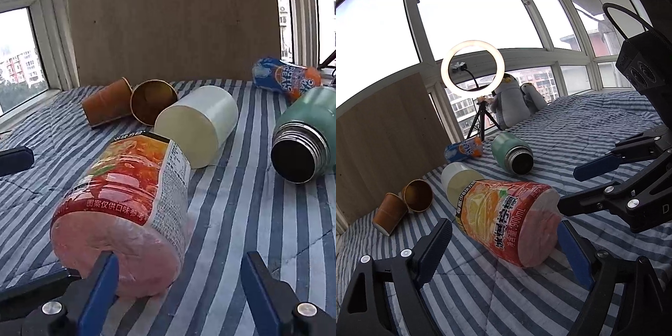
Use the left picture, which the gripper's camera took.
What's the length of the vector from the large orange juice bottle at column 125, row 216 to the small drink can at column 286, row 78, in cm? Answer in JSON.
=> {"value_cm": 40.1}
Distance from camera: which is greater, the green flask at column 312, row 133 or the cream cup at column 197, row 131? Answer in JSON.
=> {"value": "cream cup"}
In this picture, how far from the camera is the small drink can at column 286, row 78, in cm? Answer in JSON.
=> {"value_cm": 41.2}
